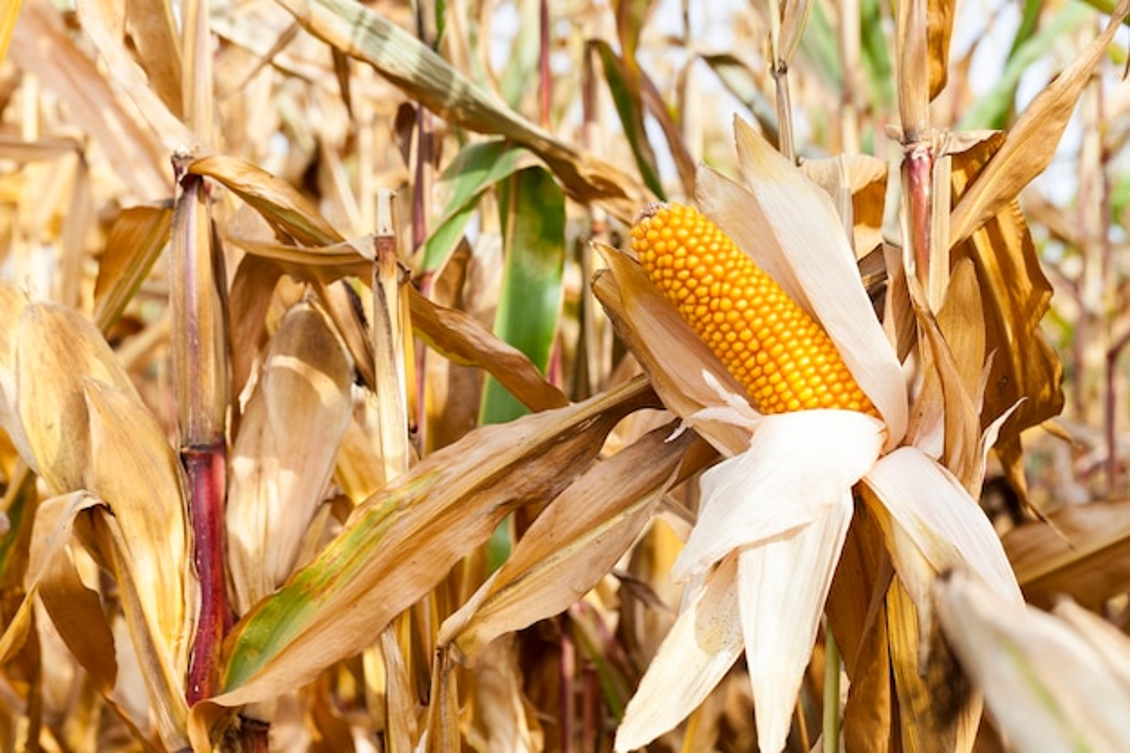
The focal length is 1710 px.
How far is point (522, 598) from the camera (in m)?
0.874
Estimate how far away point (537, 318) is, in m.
1.150
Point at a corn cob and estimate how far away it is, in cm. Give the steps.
Location: (742, 315)
Endpoints: (643, 215), (876, 414)
Size in the image = √((876 − 643)² + (414 − 215)²) = 306 px
True size ≈ 14.7 cm
Distance = focal length × true size ÷ size in the image = 1710 × 14.7 ÷ 306 = 82.1 cm
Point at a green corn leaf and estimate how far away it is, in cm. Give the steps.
Location: (527, 277)
Endpoints: (509, 419), (540, 168)
Size in the image = √((540 − 509)² + (419 − 168)²) = 253 px
True size ≈ 17.4 cm
Distance = focal length × true size ÷ size in the image = 1710 × 17.4 ÷ 253 = 117.6 cm
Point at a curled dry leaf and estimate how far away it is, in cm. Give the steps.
Location: (410, 544)
Endpoints: (194, 714), (638, 381)
Size in the image = √((638 − 194)² + (714 − 381)²) = 555 px
True size ≈ 29.1 cm
Distance = focal length × true size ÷ size in the image = 1710 × 29.1 ÷ 555 = 89.7 cm
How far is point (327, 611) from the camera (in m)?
0.880
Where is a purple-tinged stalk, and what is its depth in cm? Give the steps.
Location: (203, 410)
Endpoints: (186, 156), (208, 692)
Size in the image = √((208 − 186)² + (692 − 156)²) = 536 px
True size ≈ 29.7 cm
Distance = focal length × true size ÷ size in the image = 1710 × 29.7 ÷ 536 = 94.8 cm
